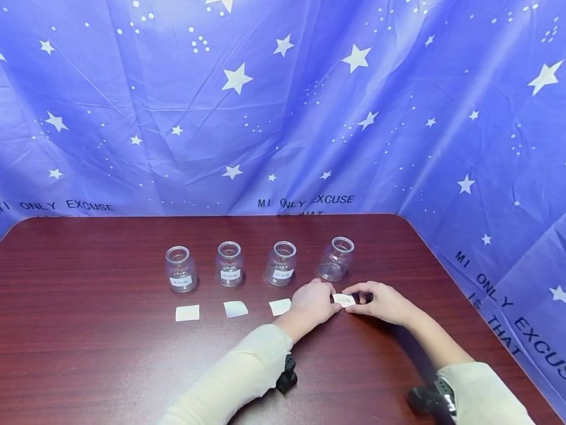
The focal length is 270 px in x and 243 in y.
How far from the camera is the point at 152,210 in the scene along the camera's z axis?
651mm

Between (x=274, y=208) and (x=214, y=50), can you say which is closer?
(x=214, y=50)

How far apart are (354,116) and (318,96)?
0.266 ft

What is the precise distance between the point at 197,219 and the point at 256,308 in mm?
317

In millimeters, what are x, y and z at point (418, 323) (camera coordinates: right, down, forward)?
(205, 189, 451)

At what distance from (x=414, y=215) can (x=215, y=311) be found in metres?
0.562

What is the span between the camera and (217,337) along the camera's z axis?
46.6 cm

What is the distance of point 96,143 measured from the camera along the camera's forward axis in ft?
1.574

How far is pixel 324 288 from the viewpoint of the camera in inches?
19.60

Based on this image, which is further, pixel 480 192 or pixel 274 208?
pixel 274 208

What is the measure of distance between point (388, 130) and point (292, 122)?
208mm

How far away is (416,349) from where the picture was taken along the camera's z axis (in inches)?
19.66

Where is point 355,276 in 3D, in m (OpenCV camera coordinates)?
(0.155, 0.153, 0.620)

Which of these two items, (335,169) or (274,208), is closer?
(335,169)

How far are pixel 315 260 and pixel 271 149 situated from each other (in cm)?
29.7

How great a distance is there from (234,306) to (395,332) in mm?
291

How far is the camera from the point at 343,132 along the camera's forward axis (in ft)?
1.874

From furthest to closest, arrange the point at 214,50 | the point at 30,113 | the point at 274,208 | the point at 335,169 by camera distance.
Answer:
the point at 274,208
the point at 335,169
the point at 30,113
the point at 214,50

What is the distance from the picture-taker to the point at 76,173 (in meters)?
0.552

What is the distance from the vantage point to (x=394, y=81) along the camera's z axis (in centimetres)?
52.5

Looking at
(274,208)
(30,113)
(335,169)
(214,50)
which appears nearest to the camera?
(214,50)

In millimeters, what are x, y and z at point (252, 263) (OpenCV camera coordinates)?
(-68, 124, 602)

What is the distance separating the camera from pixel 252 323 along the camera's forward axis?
496 millimetres
